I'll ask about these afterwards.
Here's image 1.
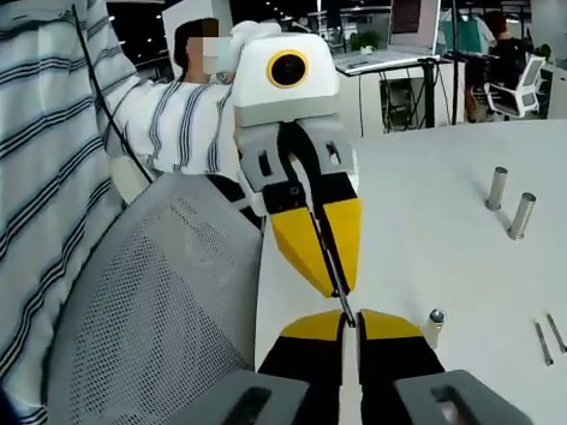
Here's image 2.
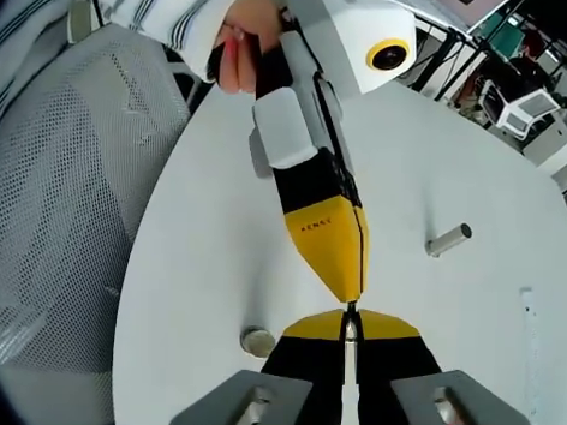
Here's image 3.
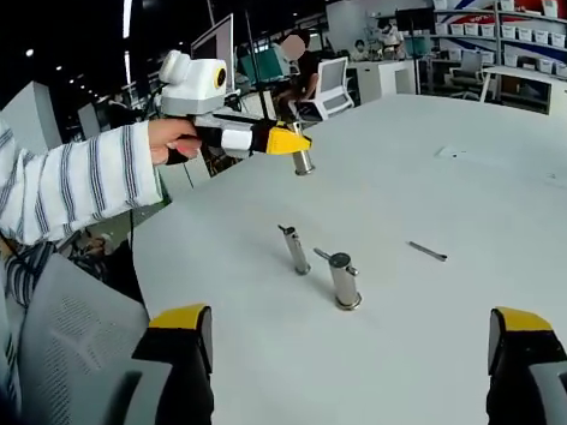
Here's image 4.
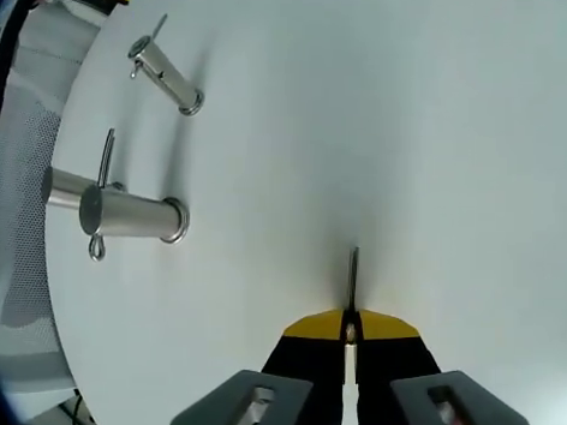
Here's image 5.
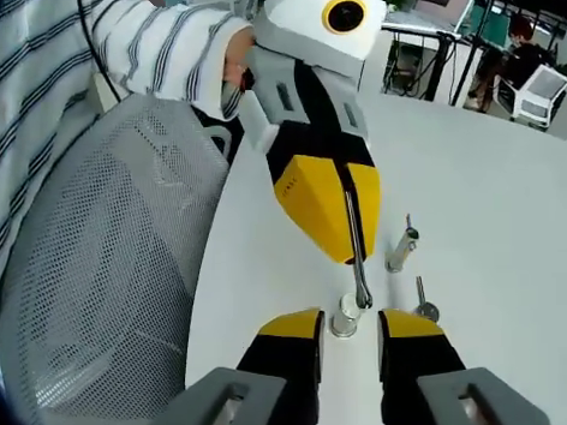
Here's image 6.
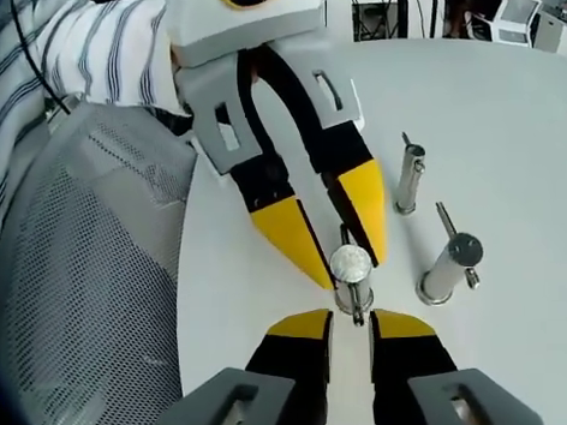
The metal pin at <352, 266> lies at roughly 11 centimeters from the camera.
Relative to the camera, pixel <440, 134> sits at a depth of 23 centimeters.
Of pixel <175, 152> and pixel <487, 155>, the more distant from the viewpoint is pixel <175, 152>.
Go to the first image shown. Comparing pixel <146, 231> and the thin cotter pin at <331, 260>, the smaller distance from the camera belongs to the thin cotter pin at <331, 260>.
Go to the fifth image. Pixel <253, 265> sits 26 centimeters from the camera.
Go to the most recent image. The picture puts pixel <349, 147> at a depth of 11 centimeters.
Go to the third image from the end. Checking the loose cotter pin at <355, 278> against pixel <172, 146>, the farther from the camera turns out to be pixel <172, 146>.
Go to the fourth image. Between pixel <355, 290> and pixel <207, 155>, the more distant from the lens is pixel <207, 155>.
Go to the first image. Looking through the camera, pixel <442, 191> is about 34 centimeters away.
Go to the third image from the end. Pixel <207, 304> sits 14 centimeters from the camera.
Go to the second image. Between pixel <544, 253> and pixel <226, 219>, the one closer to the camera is pixel <226, 219>.
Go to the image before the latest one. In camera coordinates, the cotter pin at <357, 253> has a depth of 10 centimeters.
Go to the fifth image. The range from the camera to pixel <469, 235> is 26 centimeters.
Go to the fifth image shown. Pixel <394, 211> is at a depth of 29 centimeters.
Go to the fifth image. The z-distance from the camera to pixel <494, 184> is 31 centimeters.
